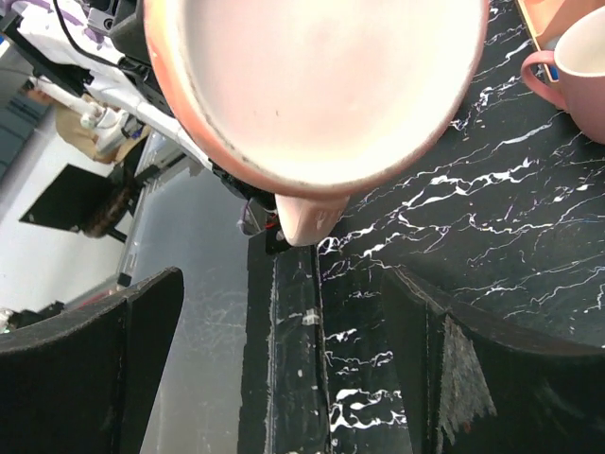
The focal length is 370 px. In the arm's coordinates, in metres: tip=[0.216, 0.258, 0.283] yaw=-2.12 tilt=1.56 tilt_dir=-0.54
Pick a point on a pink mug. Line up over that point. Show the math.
Pink mug: pixel (577, 57)
Spot straight below the gripper: (468, 406)
Error right in the picture ≈ 0.190 m
Error up in the picture ≈ 0.232 m
Picture right, in the arm's axes = (cos(yaw), sin(yaw)) = (cos(-2.12), sin(-2.12)) = (-0.522, -0.853)
Picture up, in the arm's axes = (-sin(yaw), cos(yaw)) = (0.853, -0.522)
Move = error right × picture right + error up × picture up = 0.190 × (-0.522, -0.853) + 0.232 × (0.853, -0.522) = (0.099, -0.283) m
New position = tip + move = (0.216, 0.258) + (0.099, -0.283) = (0.315, -0.025) m
Length of the move = √(0.099² + (-0.283)²) = 0.300 m
Lined up to begin with (within 0.02 m)? 0.300 ≥ 0.02, so no
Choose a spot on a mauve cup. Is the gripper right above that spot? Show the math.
Mauve cup: pixel (314, 98)
Spot straight below the gripper: (468, 406)
Error right in the picture ≈ 0.051 m (measured parallel to the ground, though from here the point appears left of the landing spot)
Error up in the picture ≈ 0.007 m
Picture right, in the arm's axes = (cos(yaw), sin(yaw)) = (cos(-2.12), sin(-2.12)) = (-0.522, -0.853)
Picture up, in the arm's axes = (-sin(yaw), cos(yaw)) = (0.853, -0.522)
Move = error right × picture right + error up × picture up = 0.051 × (-0.522, -0.853) + 0.007 × (0.853, -0.522) = (-0.021, -0.047) m
New position = tip + move = (0.216, 0.258) + (-0.021, -0.047) = (0.195, 0.211) m
Length of the move = √((-0.021)² + (-0.047)²) = 0.051 m
Lined up (within 0.02 m)? 0.051 ≥ 0.02, so no
